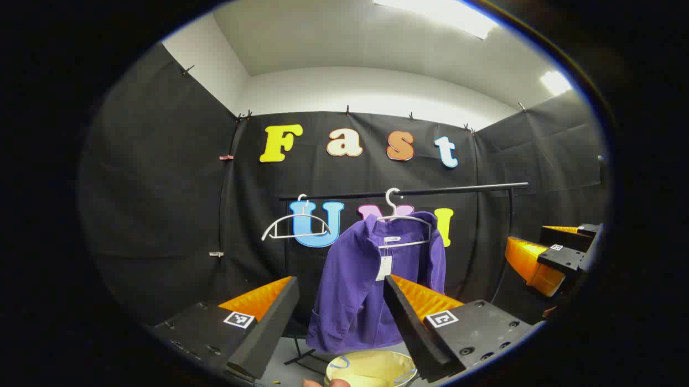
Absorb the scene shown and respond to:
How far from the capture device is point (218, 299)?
2.348 feet

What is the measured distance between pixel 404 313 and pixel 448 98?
92.23 inches

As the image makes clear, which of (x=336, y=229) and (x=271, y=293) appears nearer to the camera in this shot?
(x=271, y=293)

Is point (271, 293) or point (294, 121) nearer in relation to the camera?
point (271, 293)

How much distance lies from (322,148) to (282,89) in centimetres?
122.4

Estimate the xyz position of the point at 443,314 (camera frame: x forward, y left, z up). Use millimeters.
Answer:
(64, -56, -77)

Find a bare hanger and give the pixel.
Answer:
[296, 225]

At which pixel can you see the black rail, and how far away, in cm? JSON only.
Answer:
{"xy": [407, 192], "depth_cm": 51.2}

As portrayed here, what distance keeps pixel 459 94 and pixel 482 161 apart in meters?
1.30

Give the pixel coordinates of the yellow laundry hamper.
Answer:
(371, 370)

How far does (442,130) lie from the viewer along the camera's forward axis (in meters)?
1.22

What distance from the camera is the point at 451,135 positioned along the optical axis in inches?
47.80

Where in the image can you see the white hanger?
(405, 217)

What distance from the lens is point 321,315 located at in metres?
0.41

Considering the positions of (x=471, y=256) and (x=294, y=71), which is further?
(x=294, y=71)

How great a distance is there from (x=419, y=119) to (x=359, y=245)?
1.31m

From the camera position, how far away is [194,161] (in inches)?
27.94

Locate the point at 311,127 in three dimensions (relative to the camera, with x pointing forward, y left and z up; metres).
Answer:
(1.164, 0.229, 0.530)

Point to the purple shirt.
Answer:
(374, 282)

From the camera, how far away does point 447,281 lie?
1008 millimetres

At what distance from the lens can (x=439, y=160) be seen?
1.16m

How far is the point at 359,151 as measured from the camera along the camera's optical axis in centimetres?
115.3
